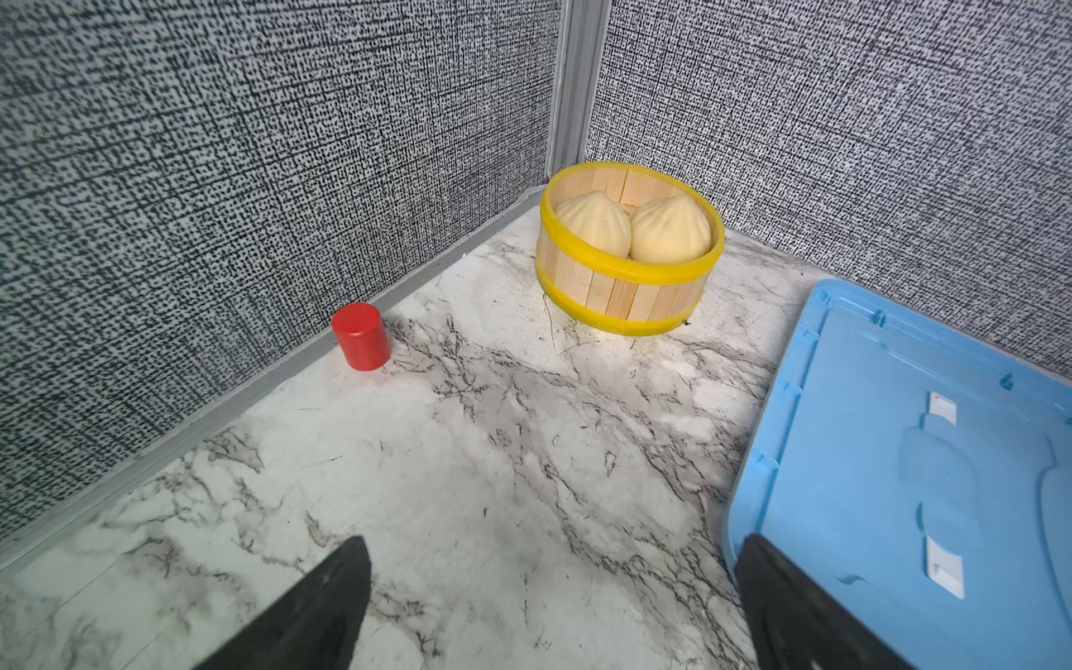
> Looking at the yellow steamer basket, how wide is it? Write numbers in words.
One hundred thirty-six millimetres
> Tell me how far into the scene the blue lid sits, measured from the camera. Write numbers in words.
Two hundred sixty millimetres
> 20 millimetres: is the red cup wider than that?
Yes
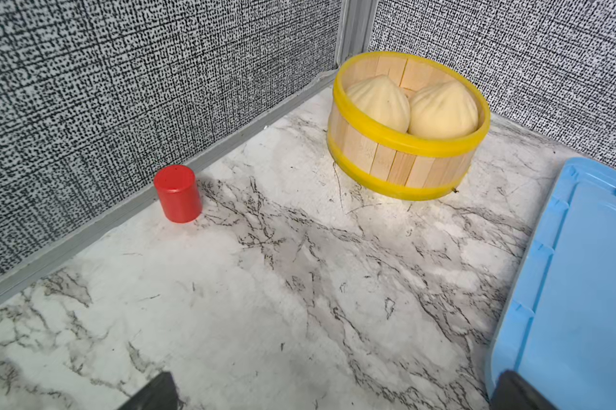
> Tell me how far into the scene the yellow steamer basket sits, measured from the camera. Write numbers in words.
Two hundred ninety-seven millimetres
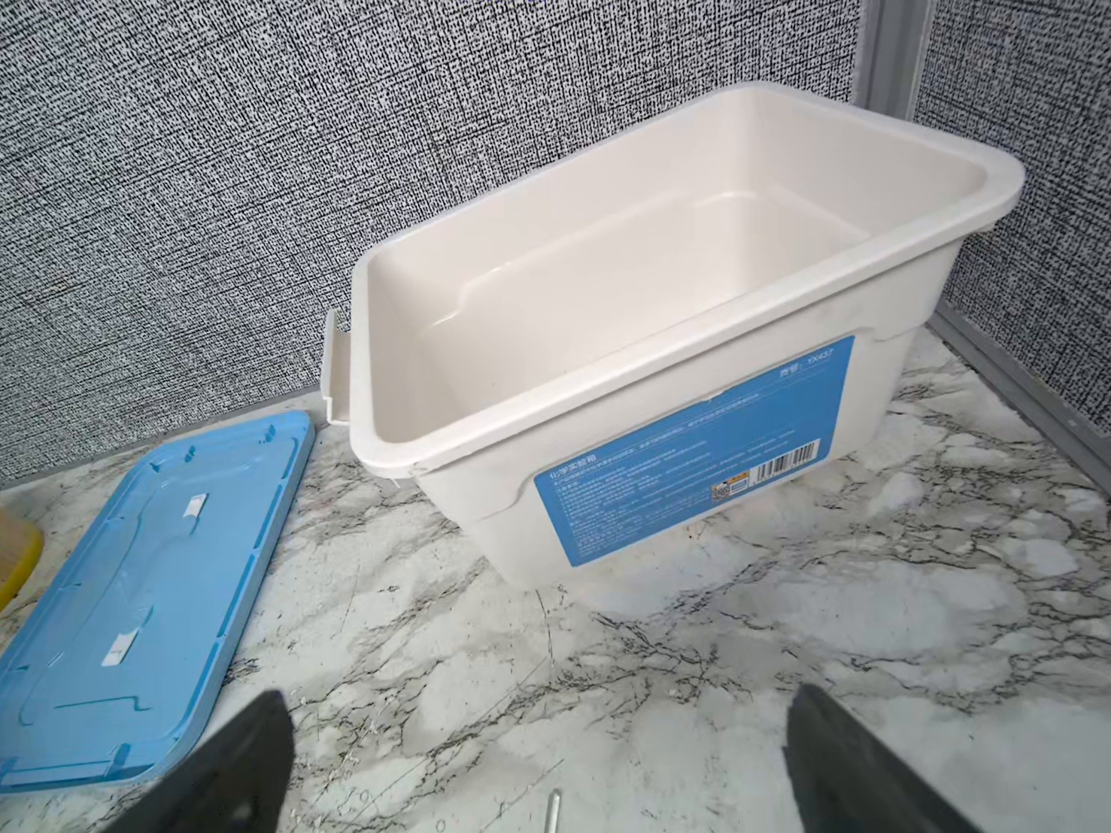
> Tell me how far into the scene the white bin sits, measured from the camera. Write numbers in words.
Two hundred forty millimetres
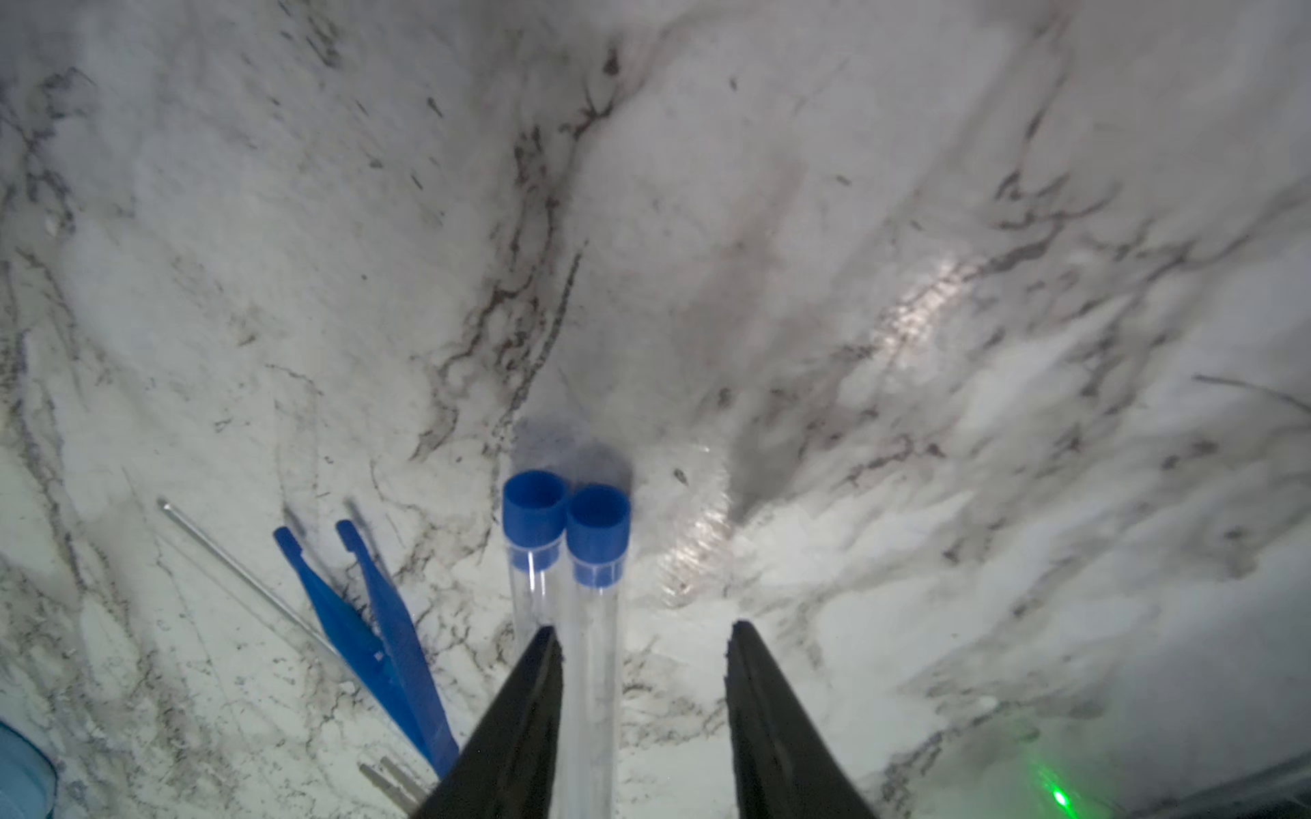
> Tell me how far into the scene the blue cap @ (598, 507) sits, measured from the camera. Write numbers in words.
One hundred seven millimetres
